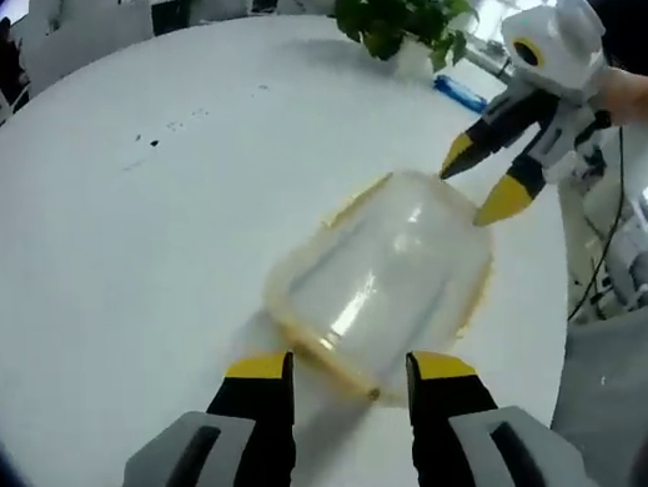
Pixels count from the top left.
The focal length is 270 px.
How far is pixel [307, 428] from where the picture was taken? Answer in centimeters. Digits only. 15.4
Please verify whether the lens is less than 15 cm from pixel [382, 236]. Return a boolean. false
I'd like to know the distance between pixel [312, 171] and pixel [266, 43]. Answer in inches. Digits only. 20.4
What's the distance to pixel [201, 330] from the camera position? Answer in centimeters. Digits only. 17.7
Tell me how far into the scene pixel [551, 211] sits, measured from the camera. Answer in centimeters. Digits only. 39.4
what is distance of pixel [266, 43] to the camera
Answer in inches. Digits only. 21.0
